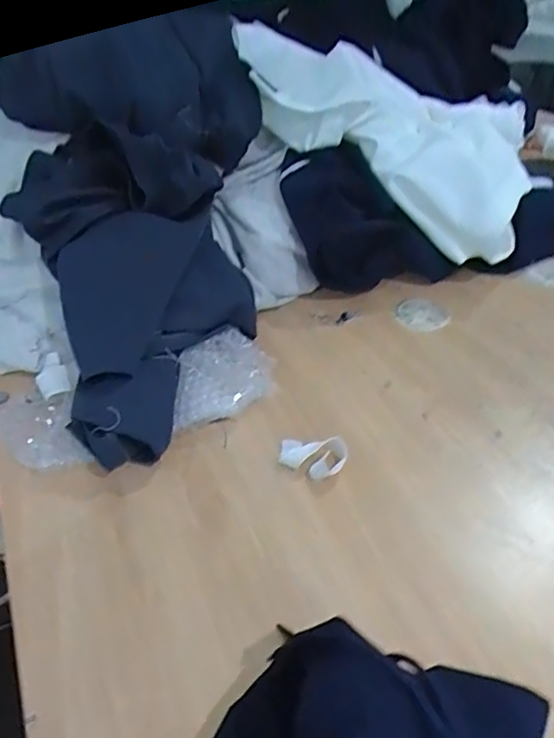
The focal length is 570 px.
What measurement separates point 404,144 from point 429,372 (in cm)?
29.7

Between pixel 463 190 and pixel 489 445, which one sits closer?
pixel 489 445

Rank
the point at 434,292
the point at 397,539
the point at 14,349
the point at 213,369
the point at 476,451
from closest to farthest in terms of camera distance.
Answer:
the point at 397,539 → the point at 476,451 → the point at 213,369 → the point at 14,349 → the point at 434,292

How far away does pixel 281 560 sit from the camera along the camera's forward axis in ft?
1.480

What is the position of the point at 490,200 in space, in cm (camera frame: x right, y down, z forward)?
(25.7, -20.2, 68.3)

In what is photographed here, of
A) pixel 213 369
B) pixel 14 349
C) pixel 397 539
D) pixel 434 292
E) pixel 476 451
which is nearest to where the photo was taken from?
pixel 397 539

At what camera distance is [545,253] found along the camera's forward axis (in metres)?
0.762

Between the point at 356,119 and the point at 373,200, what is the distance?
113 mm

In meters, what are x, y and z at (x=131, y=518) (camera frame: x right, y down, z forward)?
(-0.126, 0.129, 0.492)

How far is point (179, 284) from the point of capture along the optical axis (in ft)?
1.992

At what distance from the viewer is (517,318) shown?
66.9 cm

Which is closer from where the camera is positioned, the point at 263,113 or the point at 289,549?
the point at 289,549

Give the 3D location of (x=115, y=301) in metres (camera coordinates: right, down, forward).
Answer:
(-0.169, -0.071, 0.597)

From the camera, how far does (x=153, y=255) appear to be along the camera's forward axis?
0.600 metres

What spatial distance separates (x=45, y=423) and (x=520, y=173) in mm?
607

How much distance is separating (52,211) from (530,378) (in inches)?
21.44

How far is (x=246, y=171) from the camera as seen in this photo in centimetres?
75.5

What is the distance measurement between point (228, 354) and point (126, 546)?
213 mm

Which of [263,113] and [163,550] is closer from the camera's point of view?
[163,550]

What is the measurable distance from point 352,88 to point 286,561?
54.7cm

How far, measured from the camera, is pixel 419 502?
48.6 centimetres

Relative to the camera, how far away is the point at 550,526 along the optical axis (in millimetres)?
457

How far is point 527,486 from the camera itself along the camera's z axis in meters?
0.489
